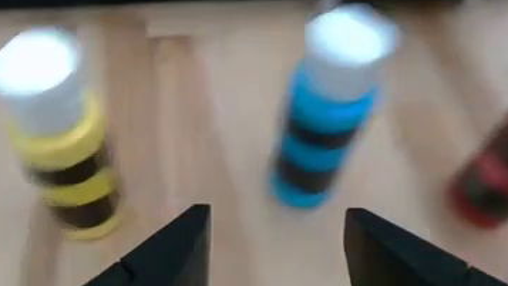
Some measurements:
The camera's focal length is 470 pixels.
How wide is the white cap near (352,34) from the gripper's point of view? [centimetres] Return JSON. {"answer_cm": 2.8}
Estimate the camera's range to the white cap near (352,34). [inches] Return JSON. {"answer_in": 6.1}
